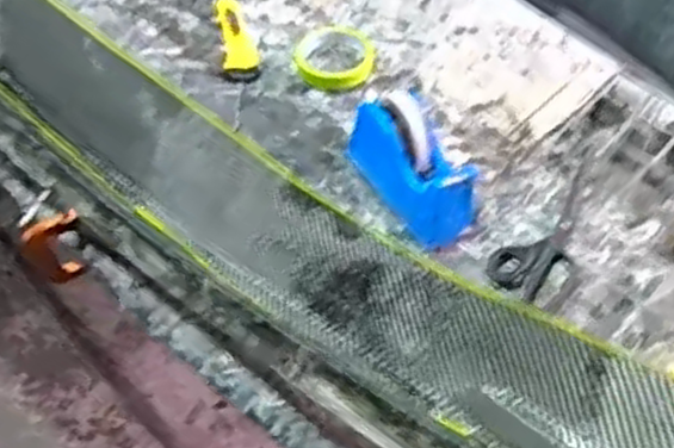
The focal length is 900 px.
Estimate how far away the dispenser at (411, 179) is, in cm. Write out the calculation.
Edge pixels: (363, 100), (464, 233)
Real span ≈ 17.7 cm
Span in pixels = √((464 - 363)² + (233 - 100)²) = 167 px
Distance from the camera = focal length × real span / span in pixels = 900 × 17.7 / 167 = 95.4 cm
